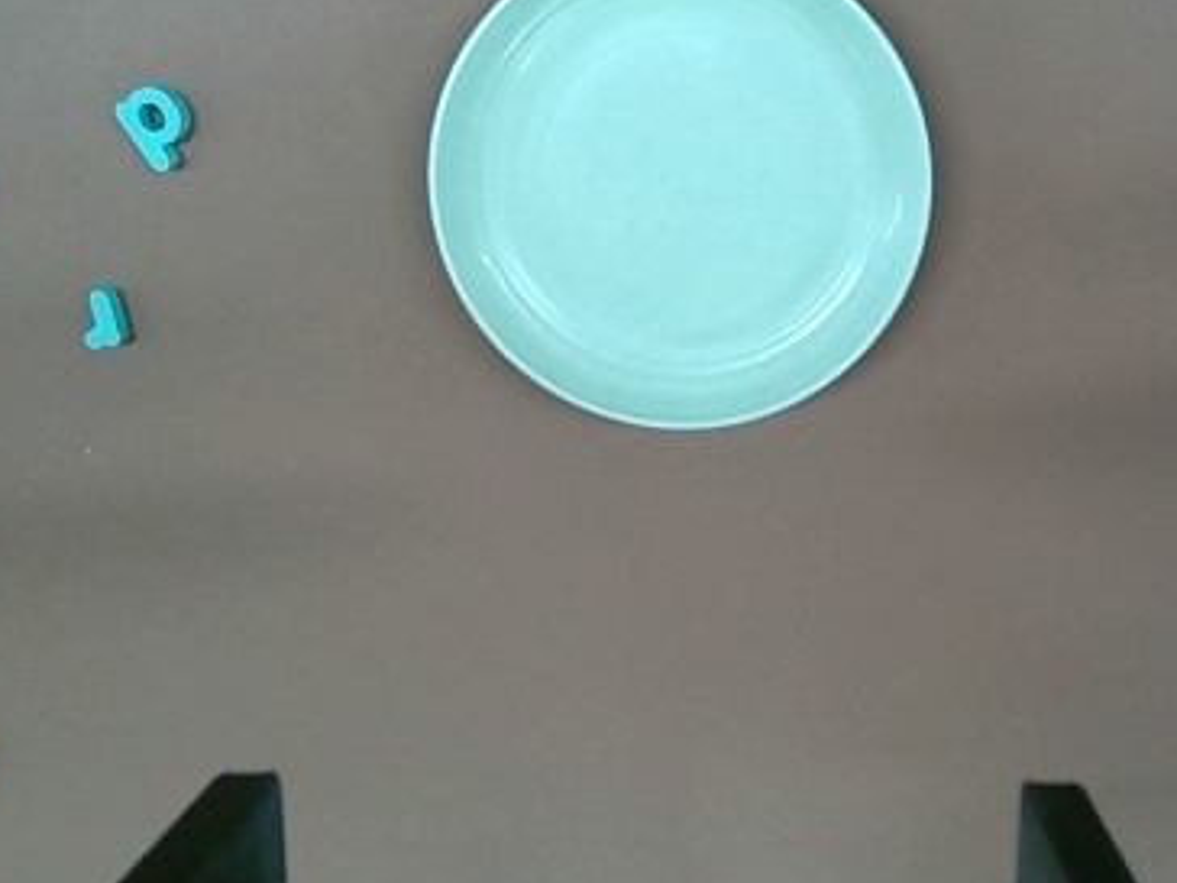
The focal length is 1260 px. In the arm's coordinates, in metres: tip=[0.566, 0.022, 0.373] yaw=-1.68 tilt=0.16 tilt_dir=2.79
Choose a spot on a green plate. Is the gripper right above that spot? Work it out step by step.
Green plate: pixel (677, 179)
Spot straight below the gripper: (743, 262)
Offset right in the image ≈ -0.027 m
Offset up in the image ≈ 0.034 m
Image right, in the arm's axes = (cos(yaw), sin(yaw)) = (cos(-1.68), sin(-1.68)) = (-0.109, -0.994)
Image up, in the arm's axes = (-sin(yaw), cos(yaw)) = (0.994, -0.109)
Move = offset right * image right + offset up * image up = -0.027 * (-0.109, -0.994) + 0.034 * (0.994, -0.109) = (0.037, 0.023) m
Goal = tip + move = (0.566, 0.022) + (0.037, 0.023) = (0.603, 0.045) m
Length of the move = sqrt(0.037^2 + 0.023^2) = 0.044 m
Lined up (within 0.02 m)? 0.044 >= 0.02, so no
